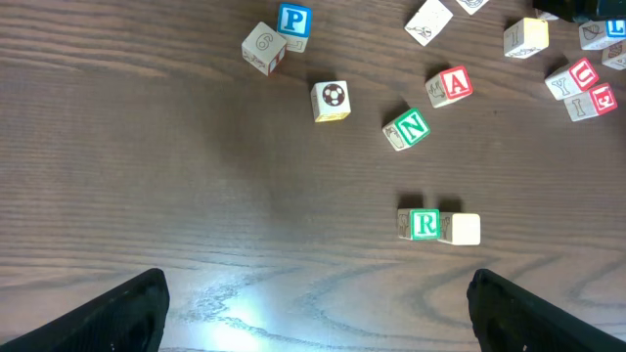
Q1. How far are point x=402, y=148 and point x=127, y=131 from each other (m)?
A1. approx. 0.261 metres

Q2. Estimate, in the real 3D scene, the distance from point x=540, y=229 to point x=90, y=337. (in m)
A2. approx. 0.418 metres

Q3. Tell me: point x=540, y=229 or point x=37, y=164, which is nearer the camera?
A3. point x=37, y=164

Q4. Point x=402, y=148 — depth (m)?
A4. approx. 0.318 metres

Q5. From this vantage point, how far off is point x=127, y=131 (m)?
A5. approx. 0.289 metres

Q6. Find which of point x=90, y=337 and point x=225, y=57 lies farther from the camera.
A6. point x=225, y=57

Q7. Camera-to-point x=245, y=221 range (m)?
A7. approx. 0.301 metres

